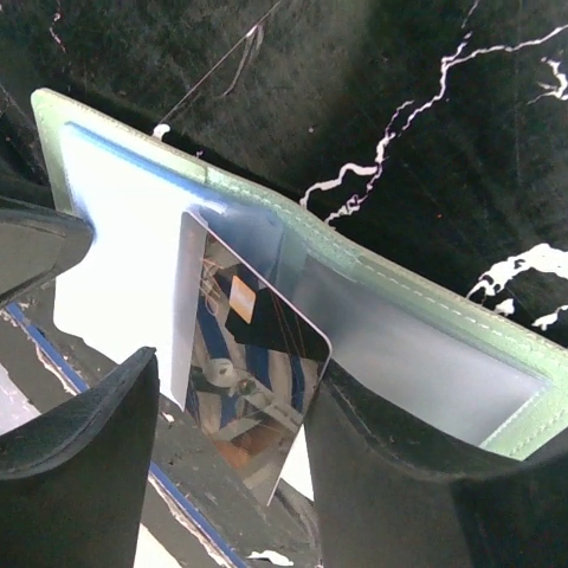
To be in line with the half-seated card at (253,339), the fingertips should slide 7 millimetres right.
